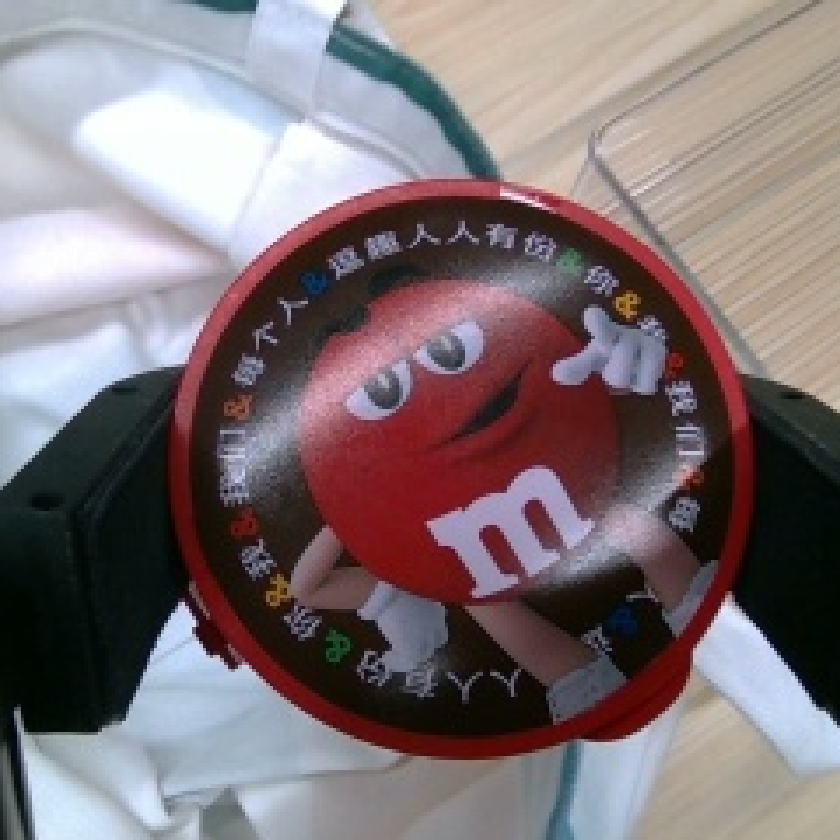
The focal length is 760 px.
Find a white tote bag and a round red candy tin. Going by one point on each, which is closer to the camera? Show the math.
White tote bag: pixel (57, 155), depth ≈ 26.5 cm
Round red candy tin: pixel (463, 481), depth ≈ 7.4 cm
Depths: 7.4 < 26.5
Answer: round red candy tin
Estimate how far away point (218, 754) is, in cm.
22.8
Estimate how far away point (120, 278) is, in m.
0.260
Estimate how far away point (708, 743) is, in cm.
25.9
